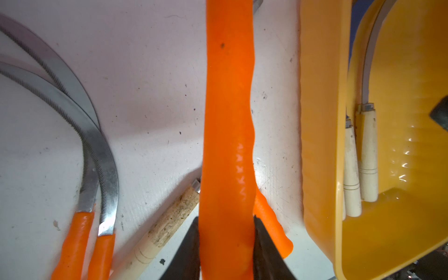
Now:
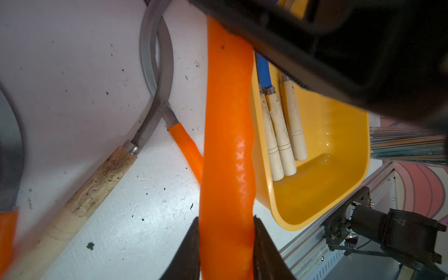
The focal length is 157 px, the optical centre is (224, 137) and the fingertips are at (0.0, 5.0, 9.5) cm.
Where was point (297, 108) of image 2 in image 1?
[375, 144]
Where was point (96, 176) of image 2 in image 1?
[171, 214]
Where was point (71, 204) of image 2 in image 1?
[153, 236]
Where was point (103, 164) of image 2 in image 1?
[176, 202]
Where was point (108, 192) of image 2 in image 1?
[179, 226]
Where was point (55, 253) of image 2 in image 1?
[139, 273]
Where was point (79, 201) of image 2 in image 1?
[158, 234]
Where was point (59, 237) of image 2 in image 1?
[144, 261]
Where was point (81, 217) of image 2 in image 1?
[159, 247]
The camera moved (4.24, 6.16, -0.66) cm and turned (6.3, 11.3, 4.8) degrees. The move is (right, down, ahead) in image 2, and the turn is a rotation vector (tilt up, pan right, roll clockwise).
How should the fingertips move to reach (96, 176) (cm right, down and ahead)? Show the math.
Match in image 1: (171, 214)
Lens distortion: small
Corrected for the turn = (171, 214) rotated by (-6.3, -11.3, -4.8) degrees = (137, 252)
Disparity in y = 252 - 176 = 76 px
Pixels from centre = 252 - 137 = 115 px
Depth = (focal length * move down - pixels from centre * move ahead) / disparity = (157 * 6.16 - 115 * (-0.66)) / 76 = (967.12 - (-75.9)) / 76 = 1043.02 / 76 = 13.7 cm
Right of the camera: about -11.2 cm
Down from the camera: about 3.2 cm
From the fingertips = (right, down, depth) - fingertips = (-11.2, 3.2, 13.7) - (0.0, 5.0, 9.5) = (-11.2, -1.8, 4.2) cm
Between the fingers? no
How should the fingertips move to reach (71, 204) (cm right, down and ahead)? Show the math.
Match in image 1: (153, 236)
Lens distortion: small
Corrected for the turn = (153, 236) rotated by (-6.3, -11.3, -4.8) degrees = (114, 285)
Disparity in y = 285 - 204 = 81 px
Pixels from centre = 285 - 137 = 148 px
Depth = (focal length * move down - pixels from centre * move ahead) / disparity = (157 * 6.16 - 148 * (-0.66)) / 81 = (967.12 - (-97.68)) / 81 = 1064.8 / 81 = 13.1 cm
Right of the camera: about -12.8 cm
Down from the camera: about 5.2 cm
From the fingertips = (right, down, depth) - fingertips = (-12.8, 5.2, 13.1) - (0.0, 5.0, 9.5) = (-12.8, 0.2, 3.6) cm
Between the fingers? no
